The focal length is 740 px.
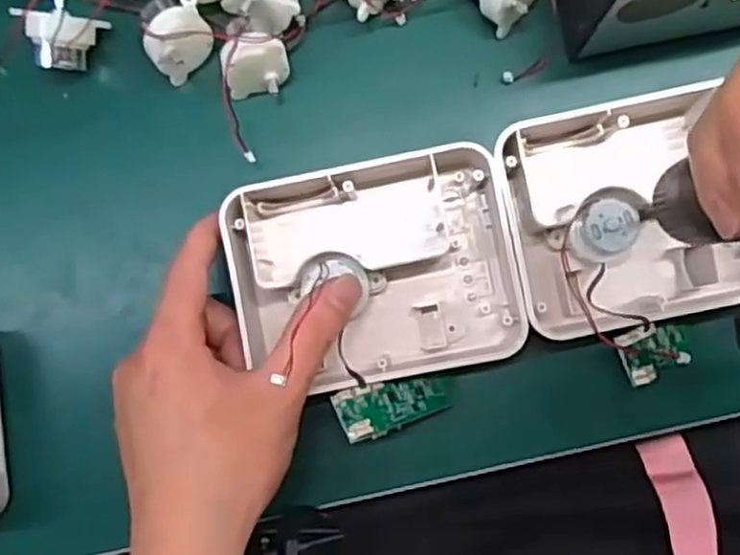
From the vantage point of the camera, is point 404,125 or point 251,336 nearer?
point 251,336

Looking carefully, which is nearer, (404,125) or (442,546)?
(404,125)

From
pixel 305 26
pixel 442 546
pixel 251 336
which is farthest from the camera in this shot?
pixel 442 546

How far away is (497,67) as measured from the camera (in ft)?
1.230

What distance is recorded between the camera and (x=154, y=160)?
0.386 metres

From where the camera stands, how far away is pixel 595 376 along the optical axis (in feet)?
1.216

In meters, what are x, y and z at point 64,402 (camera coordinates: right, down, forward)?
(-0.171, 0.070, 0.413)

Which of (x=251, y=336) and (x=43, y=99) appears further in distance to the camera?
(x=43, y=99)

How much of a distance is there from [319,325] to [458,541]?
7.60 inches

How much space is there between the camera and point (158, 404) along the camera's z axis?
300 mm

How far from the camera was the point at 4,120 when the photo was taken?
38.3 centimetres

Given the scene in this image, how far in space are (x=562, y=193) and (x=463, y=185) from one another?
51 mm

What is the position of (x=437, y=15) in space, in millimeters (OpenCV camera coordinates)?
(34, -132, 374)

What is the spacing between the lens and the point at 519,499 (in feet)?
1.503

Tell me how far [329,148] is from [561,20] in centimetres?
13.1

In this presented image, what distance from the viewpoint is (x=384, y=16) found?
0.374 m

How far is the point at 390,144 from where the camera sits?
1.268 ft

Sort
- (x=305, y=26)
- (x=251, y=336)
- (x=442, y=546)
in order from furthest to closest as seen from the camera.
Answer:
(x=442, y=546) → (x=305, y=26) → (x=251, y=336)

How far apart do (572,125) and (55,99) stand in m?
0.262

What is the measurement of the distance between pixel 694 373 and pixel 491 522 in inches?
6.14

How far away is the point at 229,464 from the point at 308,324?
6.5 cm

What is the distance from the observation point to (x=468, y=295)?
0.366 meters

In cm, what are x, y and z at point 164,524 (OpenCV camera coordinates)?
(-8.2, 9.9, 29.4)
